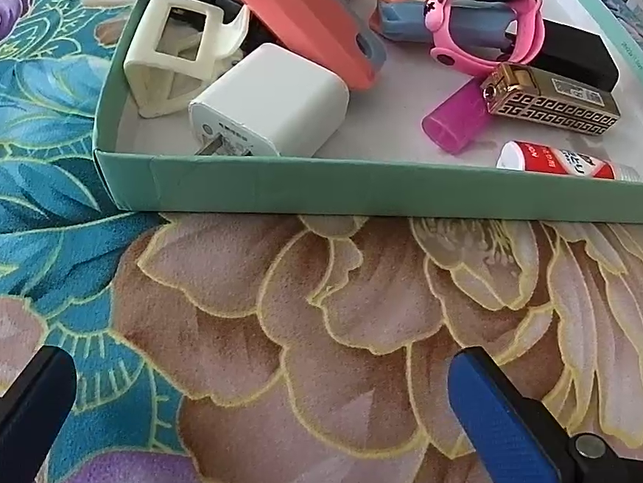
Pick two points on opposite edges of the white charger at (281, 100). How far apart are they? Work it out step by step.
Real size ≈ 5.5 cm
Endpoints: (195, 97), (348, 103)
Size in the image = √((348 - 195)² + (103 - 97)²) = 153 px
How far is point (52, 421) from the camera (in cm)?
9.2
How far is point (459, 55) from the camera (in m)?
0.168
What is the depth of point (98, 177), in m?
0.163
